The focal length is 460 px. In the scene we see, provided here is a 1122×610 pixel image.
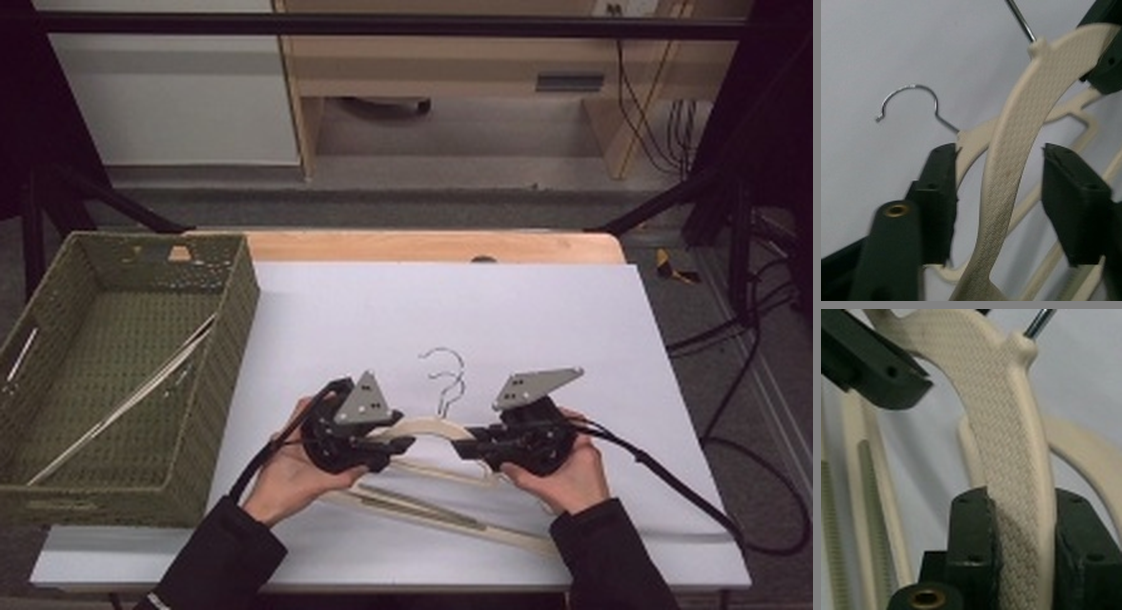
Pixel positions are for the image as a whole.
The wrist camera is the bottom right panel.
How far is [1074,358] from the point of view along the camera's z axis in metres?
0.240

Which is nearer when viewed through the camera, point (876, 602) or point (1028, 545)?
point (1028, 545)

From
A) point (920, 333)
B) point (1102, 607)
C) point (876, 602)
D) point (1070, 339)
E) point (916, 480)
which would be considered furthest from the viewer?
point (1070, 339)

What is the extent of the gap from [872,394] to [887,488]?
8.3 cm

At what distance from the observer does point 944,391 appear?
0.243m

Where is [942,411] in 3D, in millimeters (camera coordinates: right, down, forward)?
(-15, -24, 236)

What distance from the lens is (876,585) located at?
183 millimetres

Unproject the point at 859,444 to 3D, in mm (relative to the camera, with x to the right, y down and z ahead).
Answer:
(-56, -7, 231)

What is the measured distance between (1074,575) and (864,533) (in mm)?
142

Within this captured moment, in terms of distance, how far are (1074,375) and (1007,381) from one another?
0.512ft

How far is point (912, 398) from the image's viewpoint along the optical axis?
0.455 feet

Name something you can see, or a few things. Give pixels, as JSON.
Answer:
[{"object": "cream hanger", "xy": [1003, 404]}]

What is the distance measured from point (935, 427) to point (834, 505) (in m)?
0.061

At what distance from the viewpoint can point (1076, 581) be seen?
0.073m

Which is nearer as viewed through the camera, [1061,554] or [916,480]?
[1061,554]

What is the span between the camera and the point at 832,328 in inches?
4.90

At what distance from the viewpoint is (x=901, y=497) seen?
0.688 feet

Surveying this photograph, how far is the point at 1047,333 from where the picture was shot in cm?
25.5
